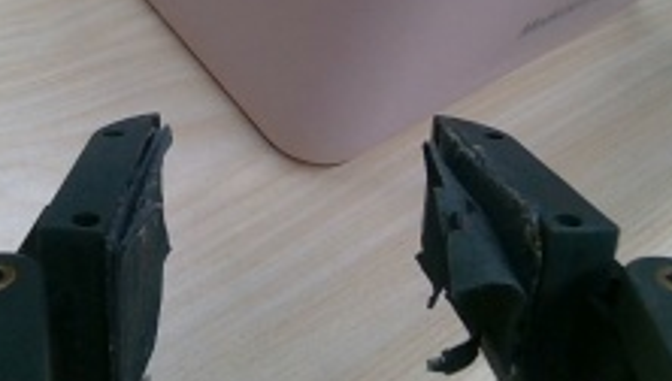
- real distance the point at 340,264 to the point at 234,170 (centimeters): 4.1
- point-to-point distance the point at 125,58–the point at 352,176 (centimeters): 8.2
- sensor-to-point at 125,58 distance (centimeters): 20.5
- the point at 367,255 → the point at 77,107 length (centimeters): 9.6
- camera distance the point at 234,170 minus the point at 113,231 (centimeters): 11.9
